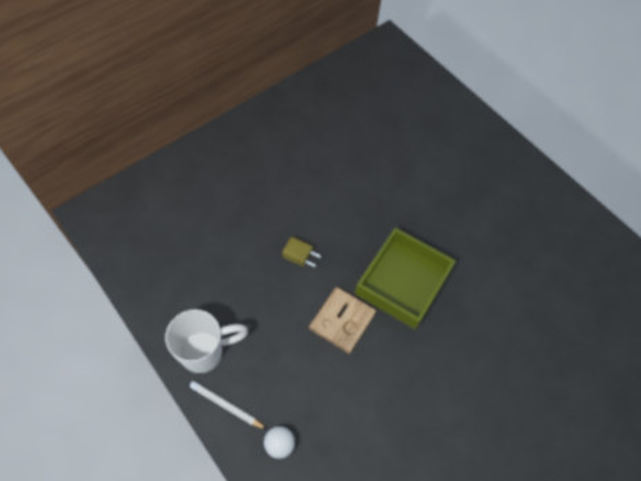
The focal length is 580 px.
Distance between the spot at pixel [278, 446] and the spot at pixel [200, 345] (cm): 20
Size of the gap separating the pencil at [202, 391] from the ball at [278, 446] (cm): 1
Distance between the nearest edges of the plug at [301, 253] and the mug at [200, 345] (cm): 15
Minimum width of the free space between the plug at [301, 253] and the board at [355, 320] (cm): 5
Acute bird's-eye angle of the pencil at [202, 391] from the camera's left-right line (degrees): 29
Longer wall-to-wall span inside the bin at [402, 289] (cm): 11
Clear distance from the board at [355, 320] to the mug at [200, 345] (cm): 10
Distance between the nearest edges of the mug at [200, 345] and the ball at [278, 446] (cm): 13
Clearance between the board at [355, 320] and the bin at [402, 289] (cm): 1
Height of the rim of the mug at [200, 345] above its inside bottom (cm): 8
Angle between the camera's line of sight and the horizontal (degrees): 62
